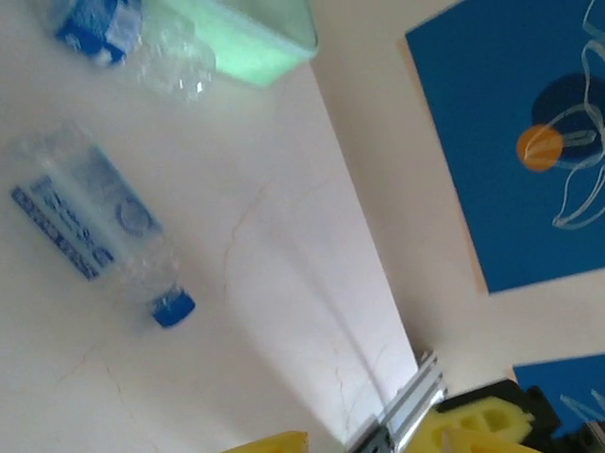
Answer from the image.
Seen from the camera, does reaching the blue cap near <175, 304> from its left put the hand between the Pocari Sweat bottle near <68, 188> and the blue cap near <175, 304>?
yes

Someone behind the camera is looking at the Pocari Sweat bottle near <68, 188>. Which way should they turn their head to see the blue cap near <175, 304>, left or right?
right

